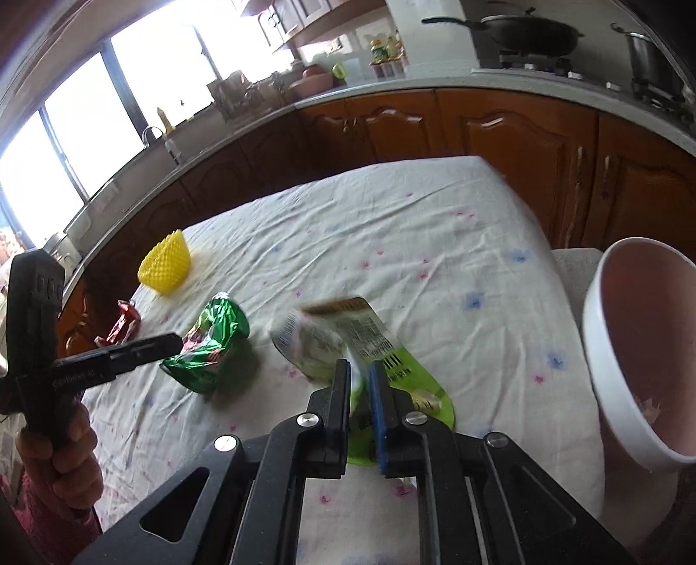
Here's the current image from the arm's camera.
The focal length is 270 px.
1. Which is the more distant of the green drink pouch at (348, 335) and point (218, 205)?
Point (218, 205)
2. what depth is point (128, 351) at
0.134 meters
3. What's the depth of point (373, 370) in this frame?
0.112 meters
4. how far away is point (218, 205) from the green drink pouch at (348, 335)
1.340 meters
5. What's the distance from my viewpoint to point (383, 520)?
0.108 meters
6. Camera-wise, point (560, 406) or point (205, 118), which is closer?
Point (560, 406)
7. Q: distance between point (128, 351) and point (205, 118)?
1.777 meters
